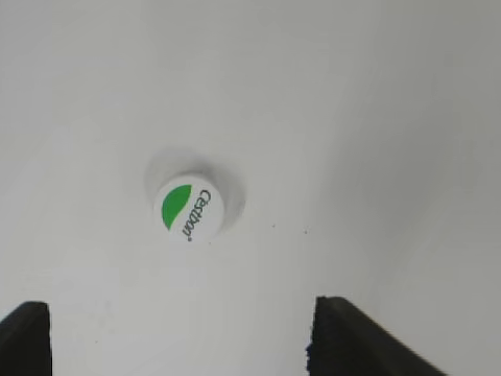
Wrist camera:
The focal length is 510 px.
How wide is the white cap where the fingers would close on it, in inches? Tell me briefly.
The white cap is approximately 1.1 inches in width.
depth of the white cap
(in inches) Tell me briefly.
The range from the camera to the white cap is 8.2 inches.
